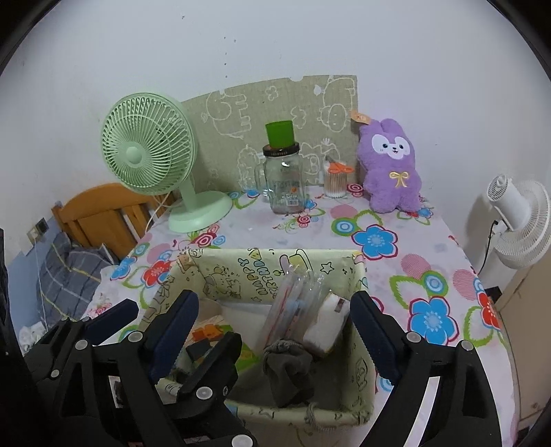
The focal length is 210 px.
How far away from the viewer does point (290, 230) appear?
15.74 inches

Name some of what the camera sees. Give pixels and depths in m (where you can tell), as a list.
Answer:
- white fan (520,220)
- gray sock (288,375): 0.122 m
- box (358,378): 0.116 m
- clear plastic packet (296,303)

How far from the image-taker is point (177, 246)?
1.353 feet

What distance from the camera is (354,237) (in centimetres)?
35.2

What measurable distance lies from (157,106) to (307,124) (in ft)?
1.097

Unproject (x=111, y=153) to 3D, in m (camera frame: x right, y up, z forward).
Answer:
(-0.320, 0.163, 0.303)

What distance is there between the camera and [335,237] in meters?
0.360

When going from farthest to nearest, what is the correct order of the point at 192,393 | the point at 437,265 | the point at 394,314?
1. the point at 437,265
2. the point at 394,314
3. the point at 192,393

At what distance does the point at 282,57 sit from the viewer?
0.353 meters

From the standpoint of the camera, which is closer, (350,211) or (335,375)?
(335,375)

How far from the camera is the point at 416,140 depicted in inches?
16.35

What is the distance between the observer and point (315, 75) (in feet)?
1.220

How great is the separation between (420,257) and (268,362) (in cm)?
28.8

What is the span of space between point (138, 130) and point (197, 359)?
349 mm

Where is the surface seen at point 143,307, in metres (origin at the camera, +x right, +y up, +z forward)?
(-0.218, -0.120, 0.293)

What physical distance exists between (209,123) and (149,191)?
0.790ft

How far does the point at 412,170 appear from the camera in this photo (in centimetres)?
35.9

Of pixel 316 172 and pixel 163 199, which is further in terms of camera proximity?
pixel 163 199
